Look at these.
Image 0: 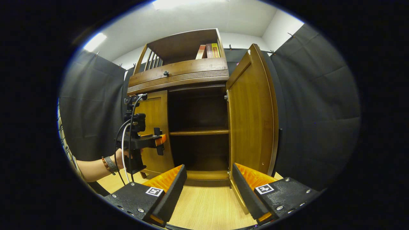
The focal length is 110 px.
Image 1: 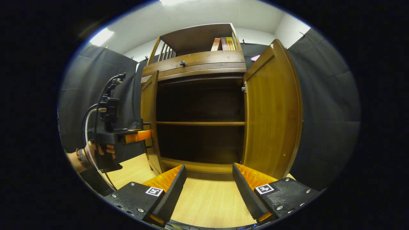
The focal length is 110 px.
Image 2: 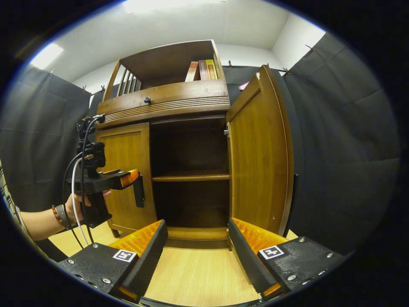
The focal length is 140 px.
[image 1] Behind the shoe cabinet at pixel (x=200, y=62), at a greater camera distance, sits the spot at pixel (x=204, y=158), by 22.2 cm.
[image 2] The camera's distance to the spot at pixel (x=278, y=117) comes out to 15.2 cm.
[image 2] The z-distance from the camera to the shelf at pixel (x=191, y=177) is 44.0 cm.
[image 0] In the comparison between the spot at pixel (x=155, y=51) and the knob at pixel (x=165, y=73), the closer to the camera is the knob at pixel (x=165, y=73).
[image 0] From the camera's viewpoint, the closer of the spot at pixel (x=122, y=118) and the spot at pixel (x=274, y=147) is the spot at pixel (x=274, y=147).
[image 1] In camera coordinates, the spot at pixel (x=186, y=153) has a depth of 73.3 cm.
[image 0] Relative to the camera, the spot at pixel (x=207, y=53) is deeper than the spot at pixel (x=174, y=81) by 19.5 cm.
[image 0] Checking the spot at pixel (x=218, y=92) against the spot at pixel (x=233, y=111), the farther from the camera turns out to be the spot at pixel (x=218, y=92).
